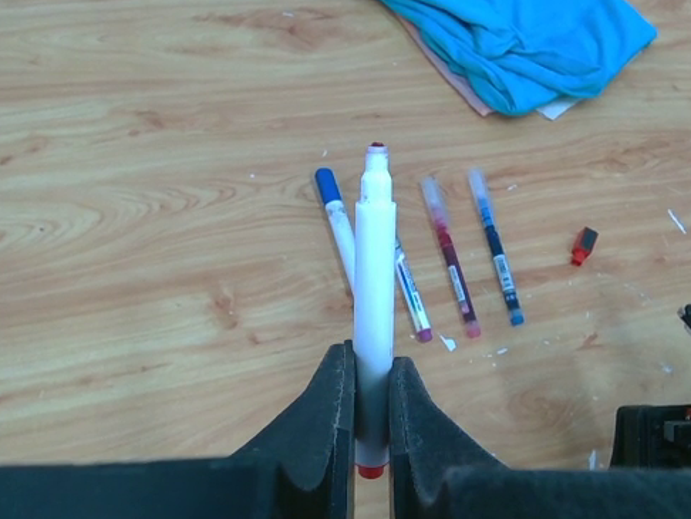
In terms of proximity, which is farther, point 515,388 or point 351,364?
point 515,388

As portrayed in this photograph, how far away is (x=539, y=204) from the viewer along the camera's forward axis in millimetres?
479

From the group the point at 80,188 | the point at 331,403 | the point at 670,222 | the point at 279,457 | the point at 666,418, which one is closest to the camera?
the point at 279,457

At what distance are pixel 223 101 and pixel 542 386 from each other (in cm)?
35.3

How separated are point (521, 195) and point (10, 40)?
0.457 metres

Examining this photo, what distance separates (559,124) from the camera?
20.52 inches

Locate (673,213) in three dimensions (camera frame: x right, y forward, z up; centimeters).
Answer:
(29.8, 49.0, 4.2)

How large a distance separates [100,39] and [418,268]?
0.345 metres

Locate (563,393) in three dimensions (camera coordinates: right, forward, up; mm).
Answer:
(165, 405, -101)

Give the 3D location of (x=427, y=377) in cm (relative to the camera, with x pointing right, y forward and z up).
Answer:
(6.0, 40.1, -8.7)

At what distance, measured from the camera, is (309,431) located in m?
0.089

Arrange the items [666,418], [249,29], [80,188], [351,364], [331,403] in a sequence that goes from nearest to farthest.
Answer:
1. [331,403]
2. [351,364]
3. [666,418]
4. [80,188]
5. [249,29]

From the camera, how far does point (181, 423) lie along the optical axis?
0.371 m

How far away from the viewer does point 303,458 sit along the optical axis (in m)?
0.077

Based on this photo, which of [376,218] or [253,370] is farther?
[253,370]

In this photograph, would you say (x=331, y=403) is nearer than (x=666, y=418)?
Yes

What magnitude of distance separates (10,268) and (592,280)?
0.447 meters

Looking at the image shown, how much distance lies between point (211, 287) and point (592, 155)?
0.361m

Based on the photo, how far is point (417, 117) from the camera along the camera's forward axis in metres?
0.507

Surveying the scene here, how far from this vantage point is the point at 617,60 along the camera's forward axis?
1.706 feet

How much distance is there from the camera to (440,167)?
1.592ft

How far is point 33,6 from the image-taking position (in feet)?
1.693

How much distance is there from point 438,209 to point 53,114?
1.059 feet
